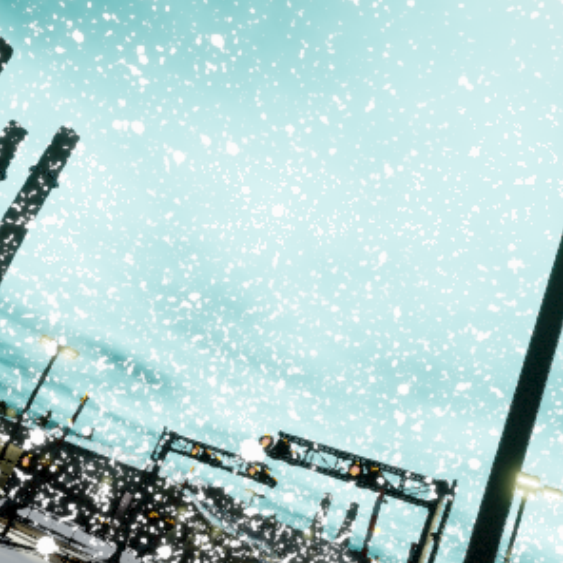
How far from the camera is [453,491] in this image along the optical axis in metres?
22.3

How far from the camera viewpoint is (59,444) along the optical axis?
90.6ft

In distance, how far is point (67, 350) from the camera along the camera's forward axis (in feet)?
107

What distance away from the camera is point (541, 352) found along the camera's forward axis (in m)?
4.26

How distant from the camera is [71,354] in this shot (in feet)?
109

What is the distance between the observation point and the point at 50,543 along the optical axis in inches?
230

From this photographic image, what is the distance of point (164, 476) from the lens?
211 ft

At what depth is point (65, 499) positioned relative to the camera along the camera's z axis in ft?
212

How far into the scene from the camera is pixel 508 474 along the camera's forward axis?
3.85 m
